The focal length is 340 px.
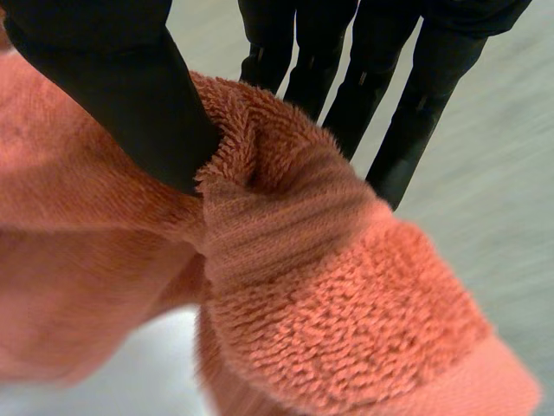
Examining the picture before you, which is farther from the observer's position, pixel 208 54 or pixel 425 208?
pixel 208 54

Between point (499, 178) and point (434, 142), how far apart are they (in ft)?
0.313

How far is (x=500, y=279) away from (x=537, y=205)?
105 millimetres

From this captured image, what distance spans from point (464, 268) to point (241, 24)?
52.9 cm

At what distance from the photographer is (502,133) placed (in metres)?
0.449

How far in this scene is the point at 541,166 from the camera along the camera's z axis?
43.2 cm

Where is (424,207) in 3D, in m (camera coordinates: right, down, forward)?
(0.213, 0.003, 0.481)

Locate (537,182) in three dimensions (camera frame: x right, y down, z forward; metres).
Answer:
(0.339, -0.029, 0.433)

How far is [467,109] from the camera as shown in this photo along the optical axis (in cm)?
46.4

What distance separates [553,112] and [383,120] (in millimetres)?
208

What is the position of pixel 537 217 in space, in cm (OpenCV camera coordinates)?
(33.8, 1.5, 43.2)

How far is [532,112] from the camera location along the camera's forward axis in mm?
437

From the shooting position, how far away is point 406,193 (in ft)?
1.609

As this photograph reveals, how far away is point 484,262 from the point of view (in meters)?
0.452

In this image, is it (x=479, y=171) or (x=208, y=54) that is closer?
(x=479, y=171)

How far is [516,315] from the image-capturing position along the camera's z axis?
43.7cm

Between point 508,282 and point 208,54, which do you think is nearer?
point 508,282

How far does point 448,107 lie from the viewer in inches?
18.63

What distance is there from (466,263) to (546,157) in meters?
0.167

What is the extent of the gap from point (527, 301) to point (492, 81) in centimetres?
29.2

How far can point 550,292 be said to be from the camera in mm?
425
